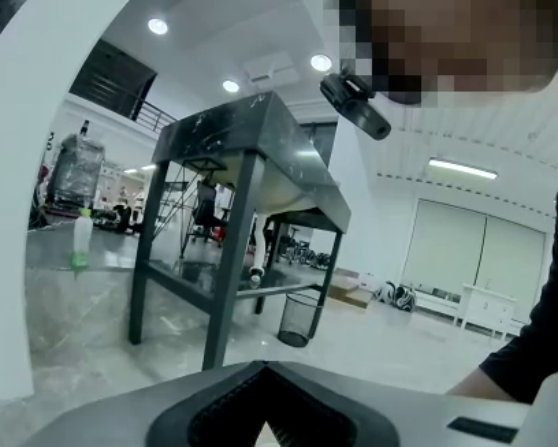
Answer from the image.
Find the distance between the bin @ column 298, row 320 and the camera. (Unit: centimeters) Return JSON.
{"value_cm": 113}
How much distance separates the camera from the point @ column 260, row 145? (Unit: centimeters) Return JSON.
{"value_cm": 45}
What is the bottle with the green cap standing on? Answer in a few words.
A raised ledge
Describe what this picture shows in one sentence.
A wide-angle view from a gripper shows a bright indoor space with a dark-legged sink-like table, a mesh wastebasket beneath its edge, and a person with a blurred face leaning in at the upper right.
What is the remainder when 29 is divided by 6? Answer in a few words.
The remainder is 5
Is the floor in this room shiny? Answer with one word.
Yes
